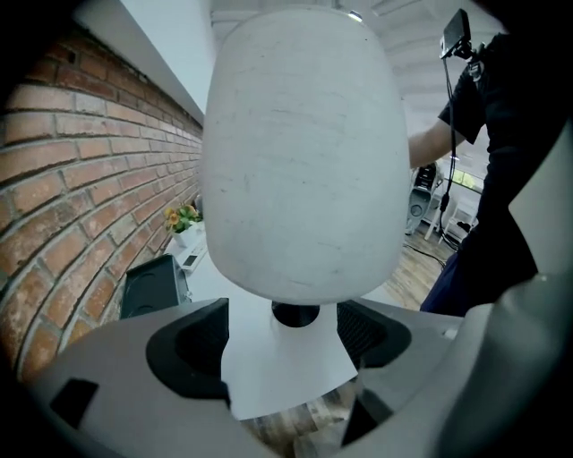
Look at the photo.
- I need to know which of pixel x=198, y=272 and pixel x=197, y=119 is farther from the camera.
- Pixel x=197, y=119.
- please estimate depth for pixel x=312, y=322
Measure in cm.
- About 23.4cm.
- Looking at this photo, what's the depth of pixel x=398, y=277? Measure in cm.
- About 117.5cm.
